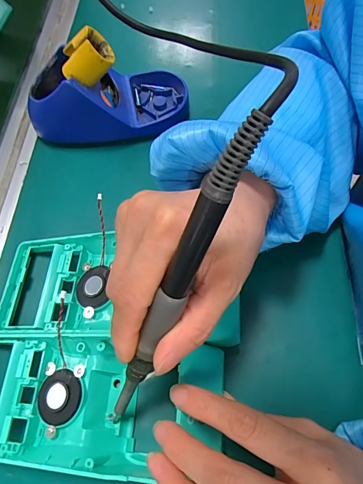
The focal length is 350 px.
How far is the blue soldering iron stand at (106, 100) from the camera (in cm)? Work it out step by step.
Endpoints: (29, 92), (188, 92)
Real size ≈ 15.4 cm
Apparent size = 188 - 29 = 159 px
Distance = focal length · real size / apparent size = 350 · 15.4 / 159 = 33.9 cm
